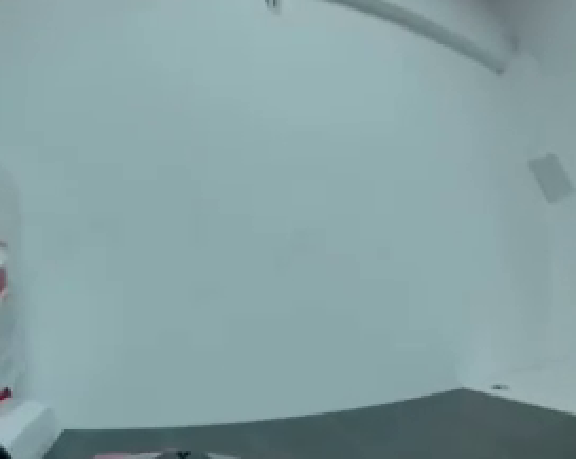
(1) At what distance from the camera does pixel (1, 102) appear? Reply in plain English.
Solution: Approximately 610 millimeters.
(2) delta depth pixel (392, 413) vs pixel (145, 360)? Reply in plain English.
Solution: The gap is 122 millimeters.
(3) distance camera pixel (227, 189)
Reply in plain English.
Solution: Depth: 781 millimeters.
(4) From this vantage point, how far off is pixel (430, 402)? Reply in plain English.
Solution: Around 806 millimeters.
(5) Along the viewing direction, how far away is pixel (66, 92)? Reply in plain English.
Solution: The camera is 684 millimeters from pixel (66, 92).
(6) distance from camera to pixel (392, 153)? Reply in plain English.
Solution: That's 1017 millimeters.
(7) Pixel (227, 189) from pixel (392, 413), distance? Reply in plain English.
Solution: roughly 689 millimeters
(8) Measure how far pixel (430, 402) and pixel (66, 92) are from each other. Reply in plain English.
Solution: Estimated: 1264 millimeters.
